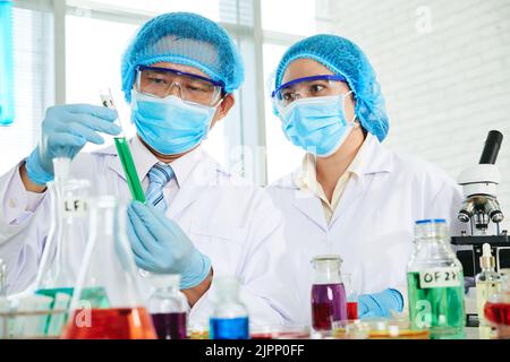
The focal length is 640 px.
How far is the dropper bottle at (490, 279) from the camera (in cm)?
110.5
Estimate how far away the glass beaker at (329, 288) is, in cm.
93.4
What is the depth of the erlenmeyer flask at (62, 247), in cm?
80.1
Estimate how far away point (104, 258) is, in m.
0.637
